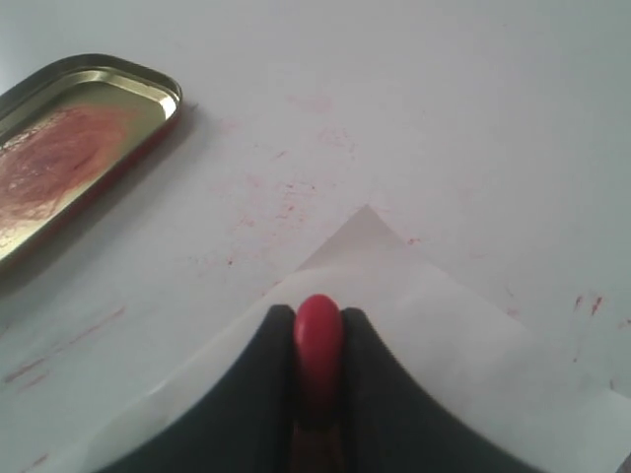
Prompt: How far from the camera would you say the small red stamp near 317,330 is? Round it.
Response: approx. 10 centimetres

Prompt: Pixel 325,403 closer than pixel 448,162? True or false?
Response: true

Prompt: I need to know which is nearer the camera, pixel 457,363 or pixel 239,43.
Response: pixel 457,363

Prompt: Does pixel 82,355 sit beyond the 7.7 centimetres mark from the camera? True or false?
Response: true

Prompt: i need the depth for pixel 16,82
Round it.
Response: approx. 26 centimetres

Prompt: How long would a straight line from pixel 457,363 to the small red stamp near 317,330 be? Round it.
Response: approx. 6 centimetres

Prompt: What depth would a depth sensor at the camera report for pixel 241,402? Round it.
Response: approx. 8 centimetres

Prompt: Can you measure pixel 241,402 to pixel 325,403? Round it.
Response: approx. 3 centimetres

